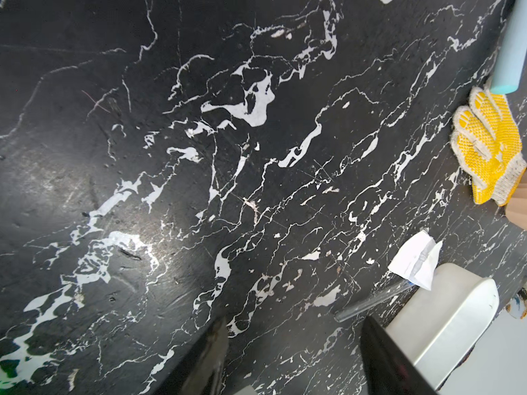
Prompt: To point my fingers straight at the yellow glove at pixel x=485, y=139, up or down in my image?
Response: up

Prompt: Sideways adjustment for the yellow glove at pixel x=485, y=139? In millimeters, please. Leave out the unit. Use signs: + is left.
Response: -245

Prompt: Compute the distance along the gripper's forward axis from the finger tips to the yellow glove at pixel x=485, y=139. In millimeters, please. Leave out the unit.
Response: 232

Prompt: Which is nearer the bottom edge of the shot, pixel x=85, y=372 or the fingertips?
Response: pixel x=85, y=372

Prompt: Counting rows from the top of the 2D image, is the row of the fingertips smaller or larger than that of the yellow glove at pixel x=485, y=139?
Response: larger

